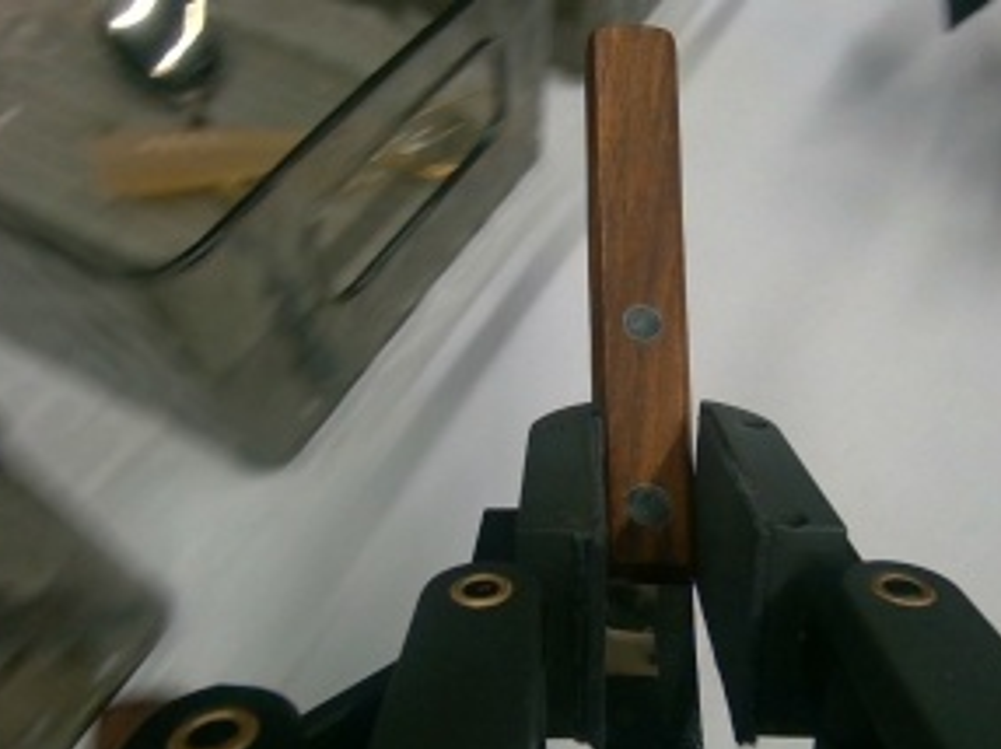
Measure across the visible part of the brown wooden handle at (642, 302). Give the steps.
Actual span ≈ 1.3 cm
Edges: (594, 305), (685, 301)
Span in pixels = √((685 − 594)² + (305 − 301)²) = 91 px
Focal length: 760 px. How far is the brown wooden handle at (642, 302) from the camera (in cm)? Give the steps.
Distance from the camera = focal length × actual span / span in pixels = 760 × 1.3 / 91 = 10.9 cm
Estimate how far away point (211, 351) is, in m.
0.156
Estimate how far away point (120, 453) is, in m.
0.198
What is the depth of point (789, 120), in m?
0.290
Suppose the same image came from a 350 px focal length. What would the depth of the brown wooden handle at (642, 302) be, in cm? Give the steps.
Distance from the camera = focal length × actual span / span in pixels = 350 × 1.3 / 91 = 5.0 cm
